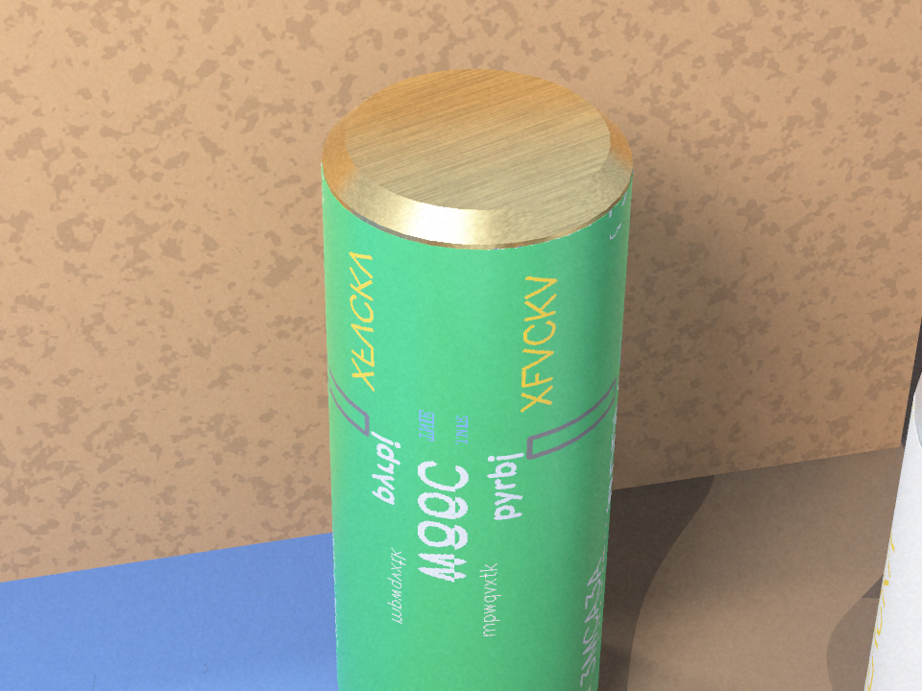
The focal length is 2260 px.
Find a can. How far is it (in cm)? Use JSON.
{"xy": [473, 380], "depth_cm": 38.0}
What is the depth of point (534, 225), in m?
0.365
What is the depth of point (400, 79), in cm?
43.6
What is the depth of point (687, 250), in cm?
47.8
